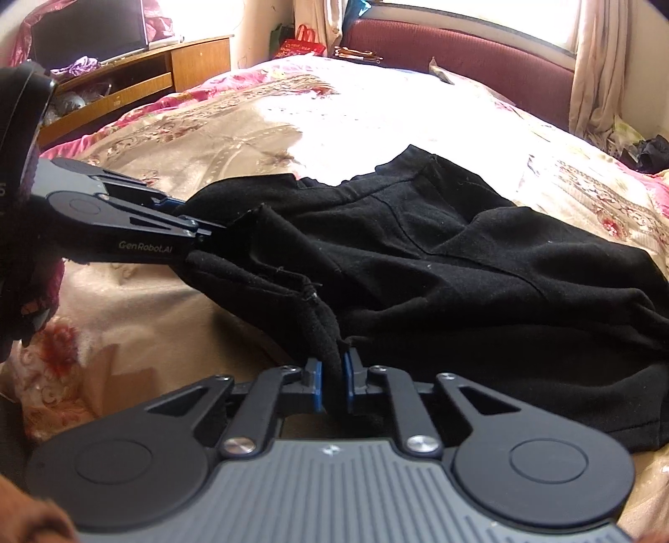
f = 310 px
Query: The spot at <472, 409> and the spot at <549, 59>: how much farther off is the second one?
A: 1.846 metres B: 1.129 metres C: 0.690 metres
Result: B
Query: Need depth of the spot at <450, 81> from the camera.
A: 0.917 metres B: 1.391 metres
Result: B
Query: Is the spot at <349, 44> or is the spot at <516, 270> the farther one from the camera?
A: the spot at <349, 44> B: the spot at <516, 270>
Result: A
